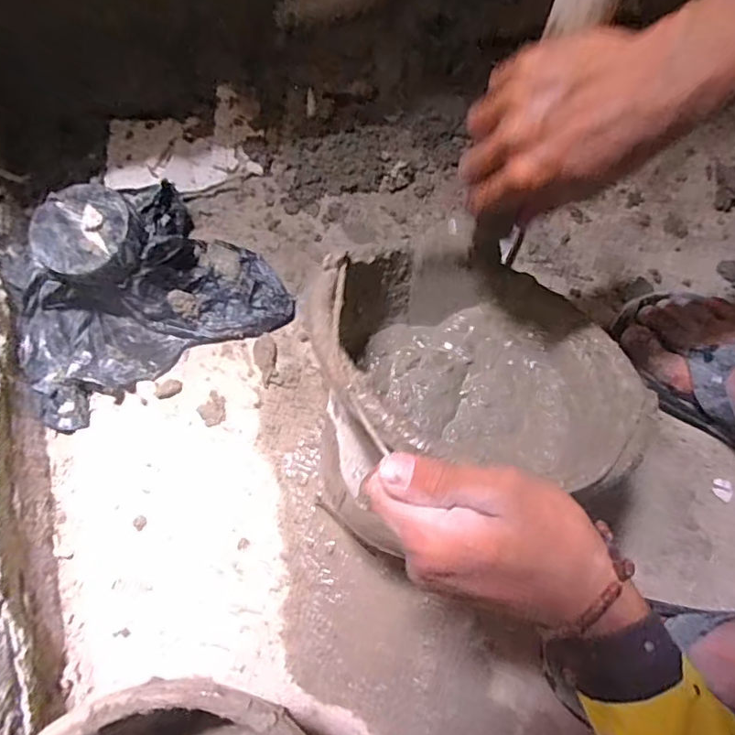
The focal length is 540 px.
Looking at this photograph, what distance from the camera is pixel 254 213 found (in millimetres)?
594

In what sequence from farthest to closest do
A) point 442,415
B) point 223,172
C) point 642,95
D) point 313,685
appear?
point 223,172, point 313,685, point 442,415, point 642,95

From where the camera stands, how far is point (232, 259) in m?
0.568

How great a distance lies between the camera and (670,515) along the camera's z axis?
48.1 cm

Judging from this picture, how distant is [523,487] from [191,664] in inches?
15.37

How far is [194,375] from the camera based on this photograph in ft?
1.823

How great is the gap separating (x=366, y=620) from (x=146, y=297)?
0.370 m

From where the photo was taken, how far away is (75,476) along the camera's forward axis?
1.784 ft

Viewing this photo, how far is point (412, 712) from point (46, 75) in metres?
0.693

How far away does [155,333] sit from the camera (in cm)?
55.4

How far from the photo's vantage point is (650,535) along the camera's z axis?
18.90 inches

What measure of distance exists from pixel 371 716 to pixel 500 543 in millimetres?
338

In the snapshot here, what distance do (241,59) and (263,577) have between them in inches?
20.88

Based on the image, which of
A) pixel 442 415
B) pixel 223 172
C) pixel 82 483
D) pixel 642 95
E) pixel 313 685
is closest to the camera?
pixel 642 95

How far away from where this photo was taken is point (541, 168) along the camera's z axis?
11.91 inches

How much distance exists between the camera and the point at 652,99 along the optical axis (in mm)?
278

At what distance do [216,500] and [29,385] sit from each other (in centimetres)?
21.5

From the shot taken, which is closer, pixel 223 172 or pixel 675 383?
pixel 675 383

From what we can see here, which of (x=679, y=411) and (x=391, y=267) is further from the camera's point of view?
(x=679, y=411)

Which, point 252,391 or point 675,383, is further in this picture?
point 252,391

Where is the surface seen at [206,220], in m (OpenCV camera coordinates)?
(-0.167, -0.153, 0.588)

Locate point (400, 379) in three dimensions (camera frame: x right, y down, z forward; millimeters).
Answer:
(27, 10, 433)

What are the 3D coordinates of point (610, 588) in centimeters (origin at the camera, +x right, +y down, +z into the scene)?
(10.9, 9.9, 23.1)
